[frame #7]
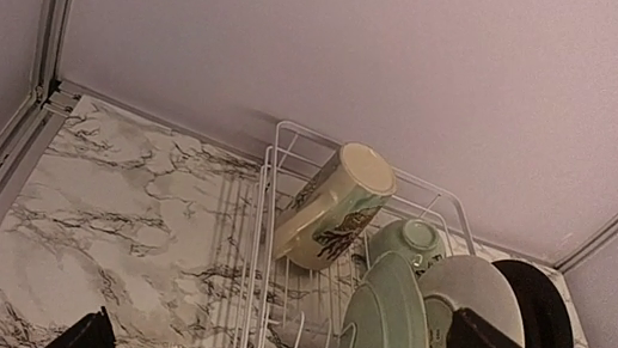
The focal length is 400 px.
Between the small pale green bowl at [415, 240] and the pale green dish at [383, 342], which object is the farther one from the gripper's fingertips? small pale green bowl
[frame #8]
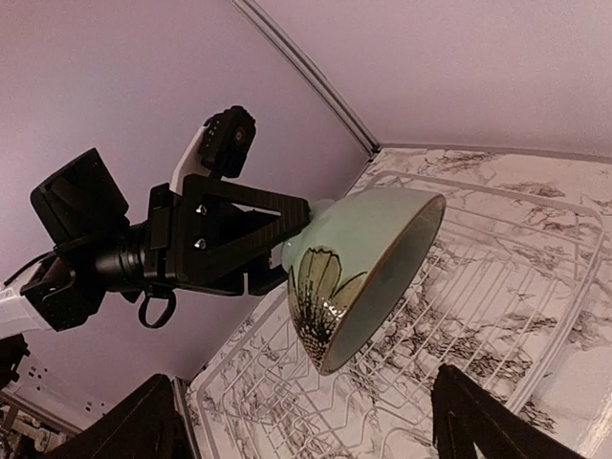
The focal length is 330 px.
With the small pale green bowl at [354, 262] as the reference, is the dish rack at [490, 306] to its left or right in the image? right
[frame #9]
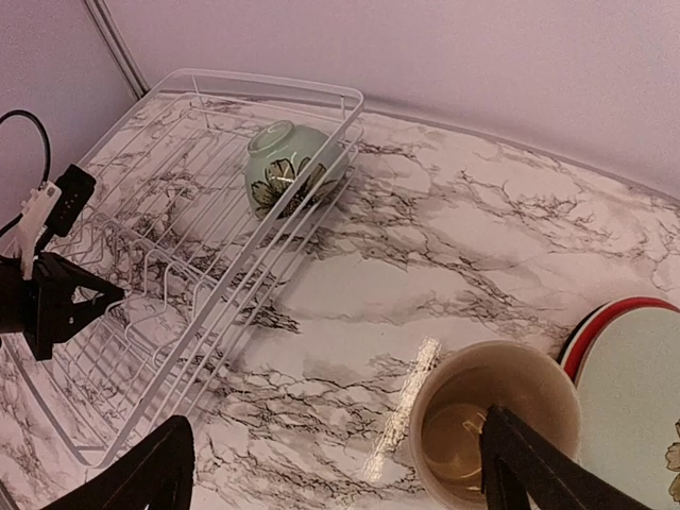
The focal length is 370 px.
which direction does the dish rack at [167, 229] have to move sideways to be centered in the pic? right
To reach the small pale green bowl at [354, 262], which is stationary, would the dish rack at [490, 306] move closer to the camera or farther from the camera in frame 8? closer
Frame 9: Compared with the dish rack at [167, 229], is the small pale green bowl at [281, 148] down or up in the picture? up
